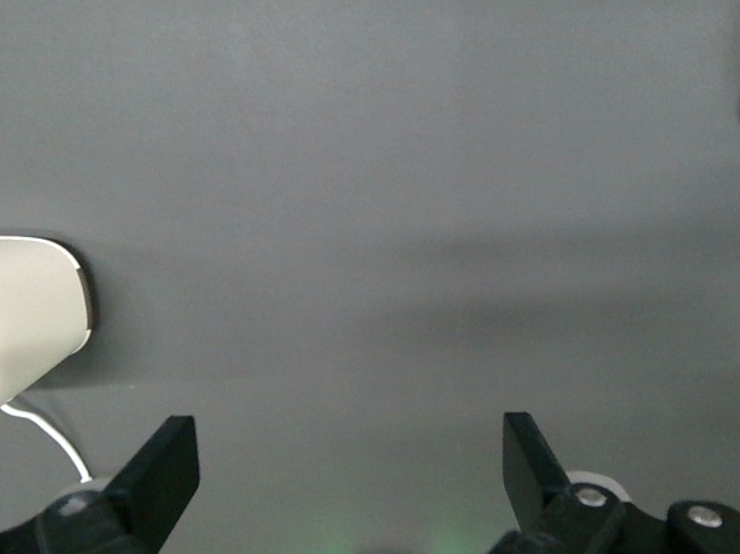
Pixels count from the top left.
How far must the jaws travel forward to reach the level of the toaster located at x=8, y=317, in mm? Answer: 281 mm
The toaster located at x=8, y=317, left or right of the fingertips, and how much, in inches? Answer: Left by 12.3 in
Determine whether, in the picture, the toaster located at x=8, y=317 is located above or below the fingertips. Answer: Above
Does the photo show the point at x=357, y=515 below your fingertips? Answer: Yes
